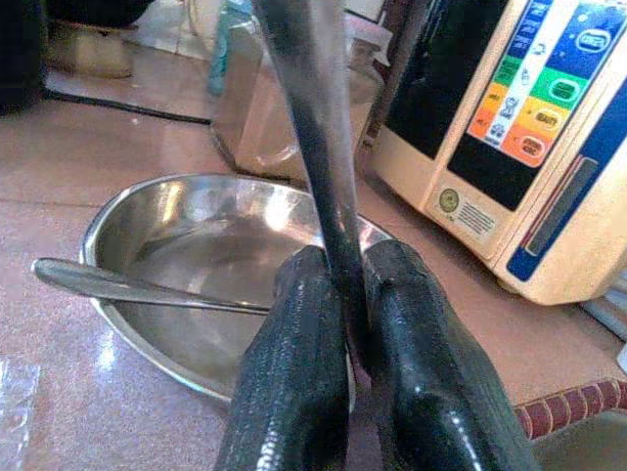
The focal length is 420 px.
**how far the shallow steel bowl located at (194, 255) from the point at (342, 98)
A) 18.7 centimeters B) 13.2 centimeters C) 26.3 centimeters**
A) 18.7 centimeters

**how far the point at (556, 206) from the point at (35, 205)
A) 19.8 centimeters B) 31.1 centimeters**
B) 31.1 centimeters

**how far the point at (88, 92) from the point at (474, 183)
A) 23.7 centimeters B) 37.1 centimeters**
B) 37.1 centimeters

